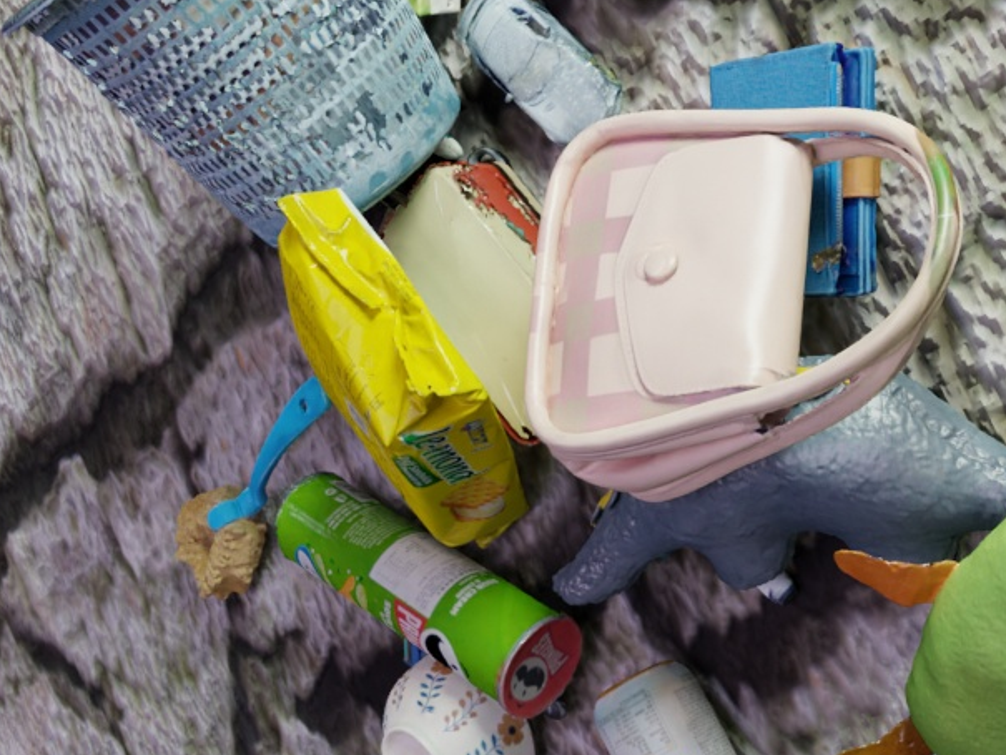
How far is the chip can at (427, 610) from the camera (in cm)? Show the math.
Opposite edges: (278, 505), (569, 682)
Physical size parallel to the image plane ≈ 22.6 cm
Size in the image = √((569 - 278)² + (682 - 505)²) = 341 px
Focal length ≈ 1530 px
Depth = focal length · physical size / size in the image = 1530 · 22.6 / 341 = 101.4 cm
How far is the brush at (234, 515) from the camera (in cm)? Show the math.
Opposite edges: (310, 377), (210, 597)
Physical size parallel to the image plane ≈ 17.3 cm
Size in the image = √((310 - 210)² + (597 - 377)²) = 242 px
Depth = focal length · physical size / size in the image = 1530 · 17.3 / 242 = 109.4 cm
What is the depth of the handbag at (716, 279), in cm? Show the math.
Opposite edges: (534, 271), (955, 271)
Physical size parallel to the image plane ≈ 21.1 cm
Size in the image = 955 - 534 = 421 px
Depth = focal length · physical size / size in the image = 1530 · 21.1 / 421 = 76.7 cm
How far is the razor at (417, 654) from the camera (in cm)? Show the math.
Opposite edges: (401, 651), (563, 714)
Physical size parallel to the image plane ≈ 11.7 cm
Size in the image = √((563 - 401)² + (714 - 651)²) = 174 px
Depth = focal length · physical size / size in the image = 1530 · 11.7 / 174 = 102.9 cm
